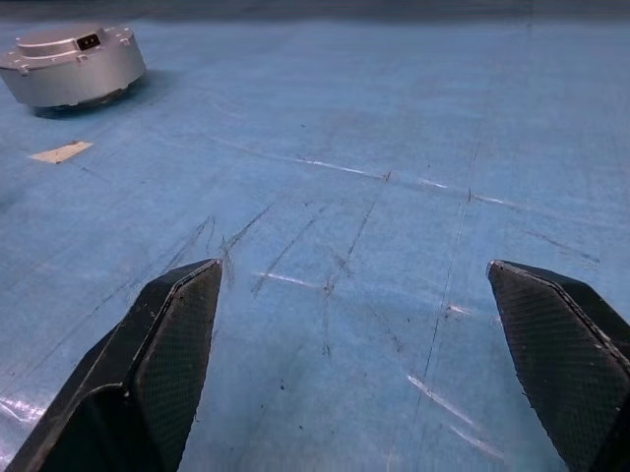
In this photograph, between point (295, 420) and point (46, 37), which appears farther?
point (46, 37)

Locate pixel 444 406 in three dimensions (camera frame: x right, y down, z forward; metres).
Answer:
(0.035, 0.044, 0.101)

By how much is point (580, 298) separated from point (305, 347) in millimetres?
72

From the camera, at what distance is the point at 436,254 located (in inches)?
5.54

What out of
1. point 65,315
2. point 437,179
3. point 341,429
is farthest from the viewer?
point 437,179

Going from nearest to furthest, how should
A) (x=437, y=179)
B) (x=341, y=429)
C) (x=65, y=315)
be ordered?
(x=341, y=429)
(x=65, y=315)
(x=437, y=179)

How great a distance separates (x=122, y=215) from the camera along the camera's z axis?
0.18 metres

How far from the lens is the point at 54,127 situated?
0.840 ft

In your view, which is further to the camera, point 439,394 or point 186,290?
point 439,394

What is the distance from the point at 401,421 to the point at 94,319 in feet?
0.34

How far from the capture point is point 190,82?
0.30 meters

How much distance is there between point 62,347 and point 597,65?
0.35 meters

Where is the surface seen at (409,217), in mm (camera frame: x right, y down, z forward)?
(39, -8, 157)

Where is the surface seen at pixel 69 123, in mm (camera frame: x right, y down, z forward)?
(-163, -77, 258)

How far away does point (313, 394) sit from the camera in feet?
0.35

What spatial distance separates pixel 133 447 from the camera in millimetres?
61

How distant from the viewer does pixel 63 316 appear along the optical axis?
0.14 metres

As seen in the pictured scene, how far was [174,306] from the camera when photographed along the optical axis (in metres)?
0.07

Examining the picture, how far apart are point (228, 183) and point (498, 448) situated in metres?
0.15

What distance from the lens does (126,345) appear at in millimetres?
64
